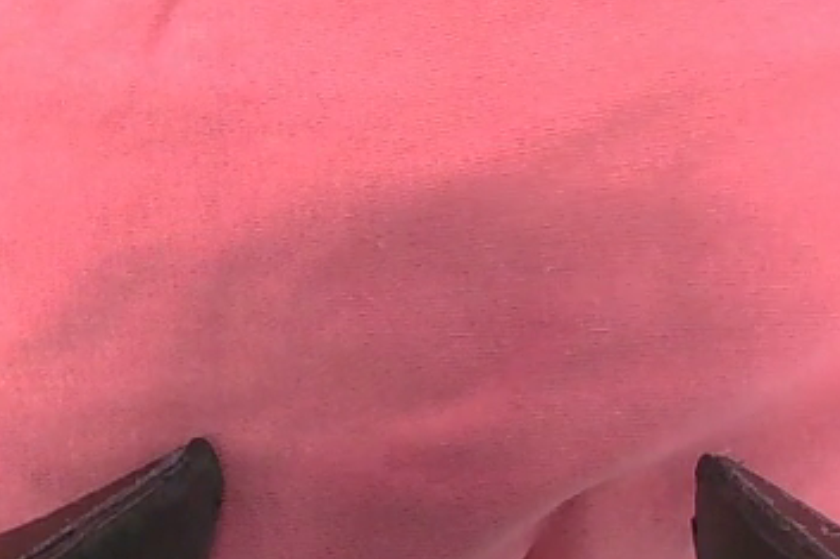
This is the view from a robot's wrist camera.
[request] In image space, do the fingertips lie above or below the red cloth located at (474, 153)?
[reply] Below
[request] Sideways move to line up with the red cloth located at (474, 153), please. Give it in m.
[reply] Right 0.004m
